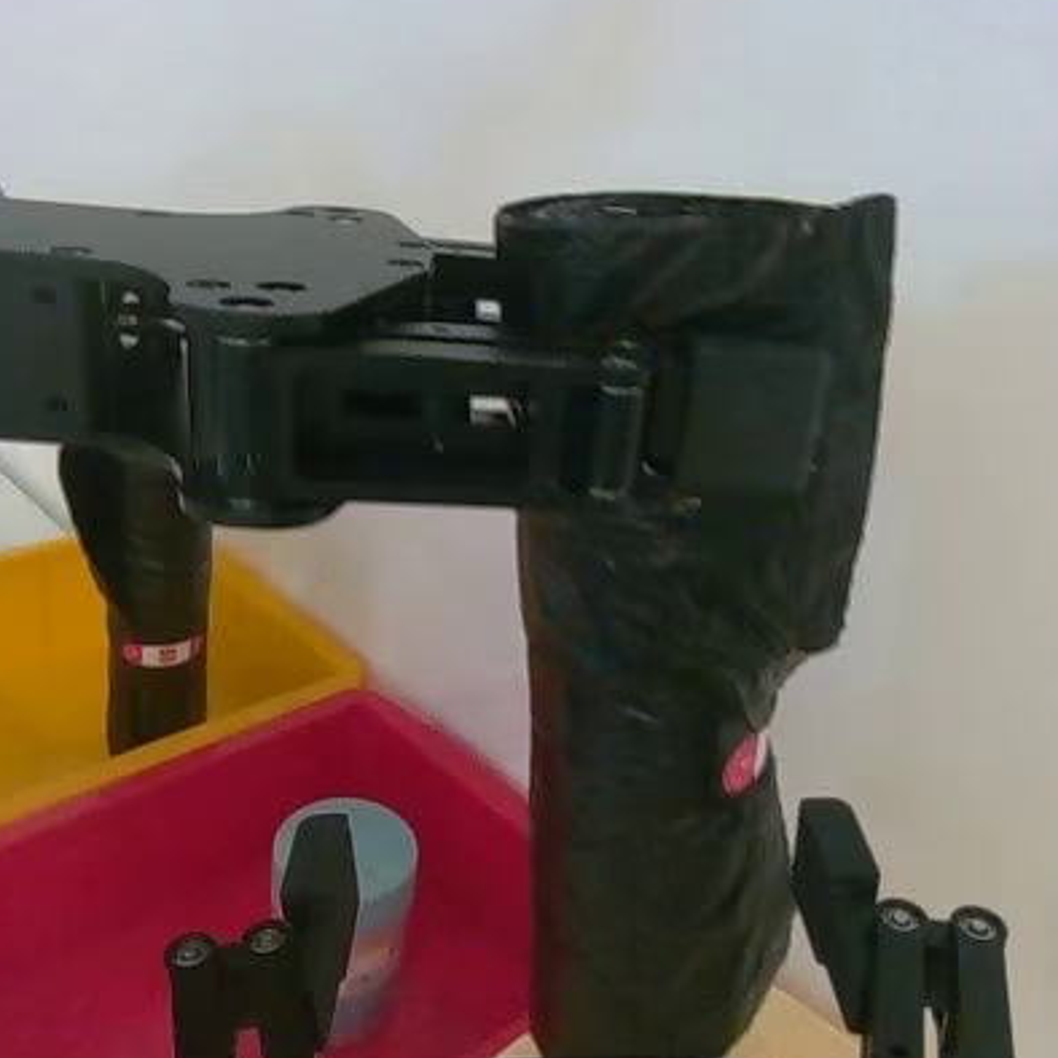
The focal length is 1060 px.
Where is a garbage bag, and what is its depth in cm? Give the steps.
Position in the image: (675, 610)
Endpoints: (525, 623), (839, 627)
Span in the image = √((839 - 525)² + (627 - 623)²) = 314 px
Actual span ≈ 4.6 cm
Distance = focal length × actual span / span in the image = 1060 × 4.6 / 314 = 15.5 cm
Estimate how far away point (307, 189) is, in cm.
44.3
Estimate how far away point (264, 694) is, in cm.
52.0
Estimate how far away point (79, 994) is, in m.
0.386
